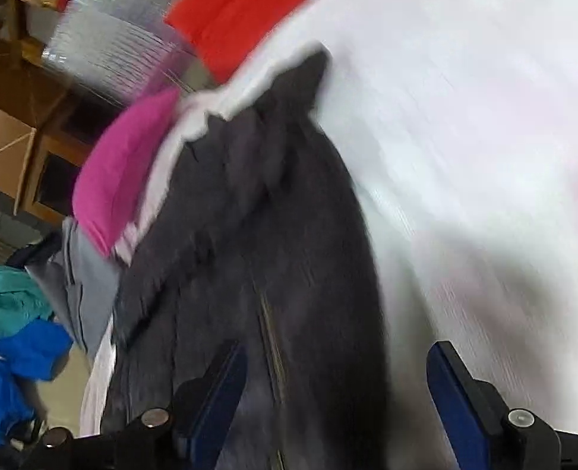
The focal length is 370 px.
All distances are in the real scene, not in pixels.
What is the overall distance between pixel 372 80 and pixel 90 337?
905 millimetres

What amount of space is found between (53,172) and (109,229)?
58.8 cm

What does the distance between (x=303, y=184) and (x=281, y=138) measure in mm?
68

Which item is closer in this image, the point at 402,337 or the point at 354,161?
the point at 402,337

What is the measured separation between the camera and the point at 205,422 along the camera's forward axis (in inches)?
3.11

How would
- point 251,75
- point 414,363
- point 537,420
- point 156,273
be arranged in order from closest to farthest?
point 537,420
point 414,363
point 156,273
point 251,75

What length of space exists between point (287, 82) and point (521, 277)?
1.086 feet

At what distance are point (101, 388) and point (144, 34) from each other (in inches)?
39.40

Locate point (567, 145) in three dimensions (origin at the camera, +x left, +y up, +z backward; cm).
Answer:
(-13.8, 4.7, -14.1)

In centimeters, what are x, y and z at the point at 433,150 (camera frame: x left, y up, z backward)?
(-9.0, 5.5, -21.5)

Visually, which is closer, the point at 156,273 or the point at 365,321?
the point at 365,321

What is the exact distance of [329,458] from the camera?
0.176 meters

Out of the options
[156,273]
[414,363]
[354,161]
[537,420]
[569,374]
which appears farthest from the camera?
[156,273]

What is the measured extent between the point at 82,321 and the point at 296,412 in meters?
0.871

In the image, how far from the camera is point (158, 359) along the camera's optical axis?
39.6cm

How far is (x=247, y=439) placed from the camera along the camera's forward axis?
23.1 centimetres

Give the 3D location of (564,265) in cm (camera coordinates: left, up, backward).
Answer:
(-11.9, -1.3, -12.5)

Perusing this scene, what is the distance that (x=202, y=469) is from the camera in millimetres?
72

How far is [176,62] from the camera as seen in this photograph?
41.58 inches

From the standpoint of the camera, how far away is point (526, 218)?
148mm

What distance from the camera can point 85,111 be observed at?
43.63 inches

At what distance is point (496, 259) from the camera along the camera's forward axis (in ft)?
0.507

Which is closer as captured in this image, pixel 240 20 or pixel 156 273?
pixel 156 273
